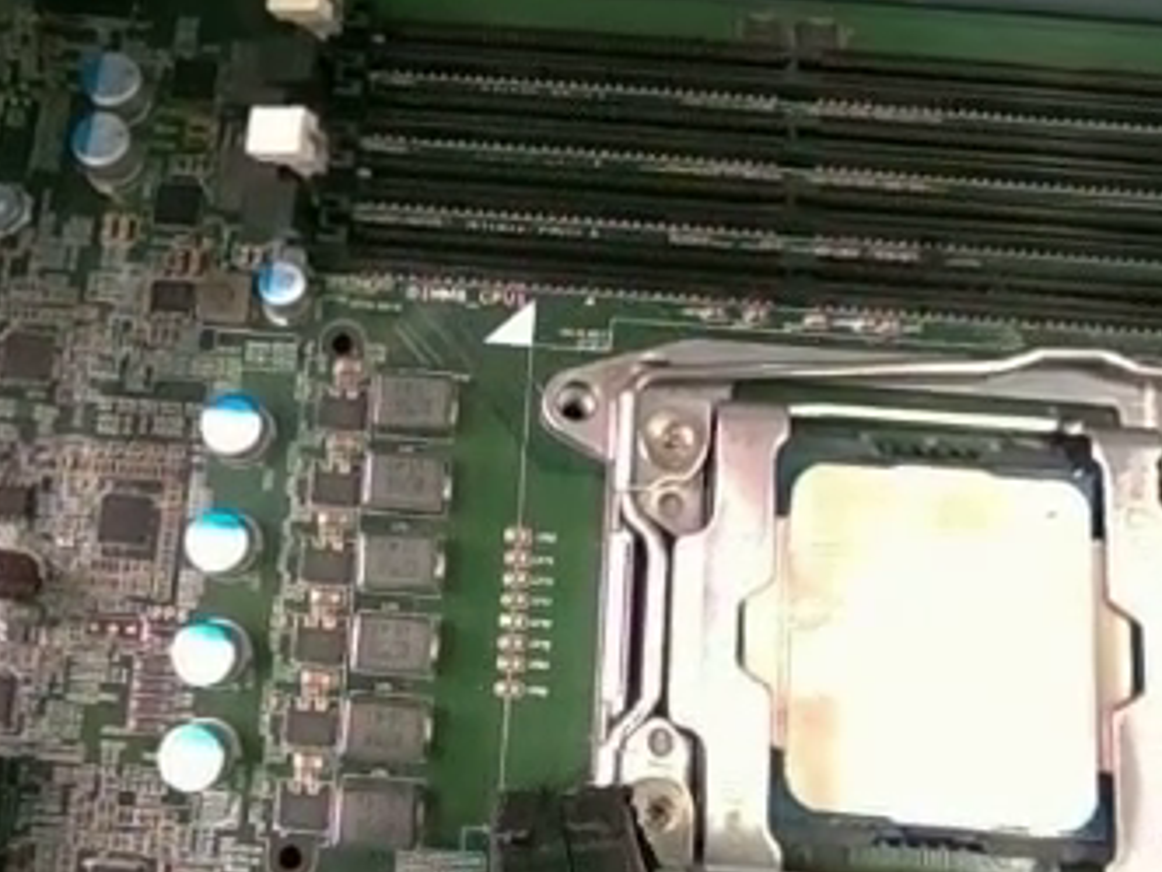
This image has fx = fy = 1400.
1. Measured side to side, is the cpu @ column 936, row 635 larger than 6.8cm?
Nope
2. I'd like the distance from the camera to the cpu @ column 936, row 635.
0.172m
